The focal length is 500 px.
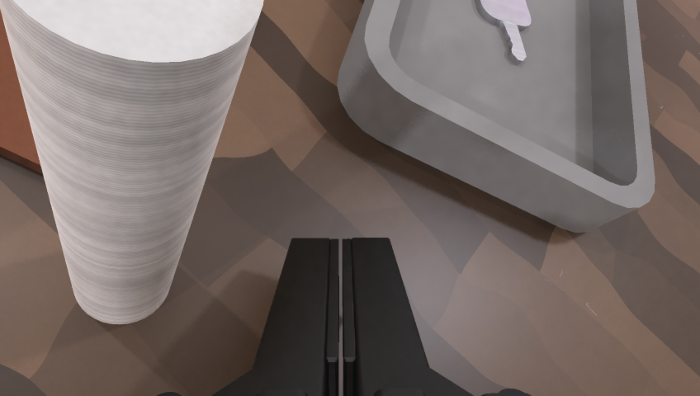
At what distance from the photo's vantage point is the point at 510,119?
0.183 meters

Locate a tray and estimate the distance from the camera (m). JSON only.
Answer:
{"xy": [533, 98], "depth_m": 0.194}

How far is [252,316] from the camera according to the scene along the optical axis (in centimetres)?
12.0

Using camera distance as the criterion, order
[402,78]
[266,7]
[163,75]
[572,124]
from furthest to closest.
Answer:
[572,124], [266,7], [402,78], [163,75]

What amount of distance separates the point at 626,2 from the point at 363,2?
121mm

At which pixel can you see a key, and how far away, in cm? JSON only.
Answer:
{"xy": [508, 22], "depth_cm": 20.4}

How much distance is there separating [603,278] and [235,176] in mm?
127

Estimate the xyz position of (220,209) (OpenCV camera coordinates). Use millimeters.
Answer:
(-33, 3, 128)

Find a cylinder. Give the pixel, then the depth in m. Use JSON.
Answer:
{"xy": [126, 130], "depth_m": 0.043}

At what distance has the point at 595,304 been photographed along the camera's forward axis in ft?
0.541

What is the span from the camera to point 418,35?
0.183 metres

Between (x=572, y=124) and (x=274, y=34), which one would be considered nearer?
(x=274, y=34)

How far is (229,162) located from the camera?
135 mm

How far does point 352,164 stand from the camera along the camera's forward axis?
15.0 cm

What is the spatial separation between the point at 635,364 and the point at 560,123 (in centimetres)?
8.9

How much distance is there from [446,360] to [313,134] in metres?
0.074

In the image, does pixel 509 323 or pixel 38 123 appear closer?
pixel 38 123

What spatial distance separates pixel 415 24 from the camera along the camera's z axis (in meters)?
0.185

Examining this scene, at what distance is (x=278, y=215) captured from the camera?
0.134m

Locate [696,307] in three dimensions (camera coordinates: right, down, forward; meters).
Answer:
(0.127, 0.040, 0.184)
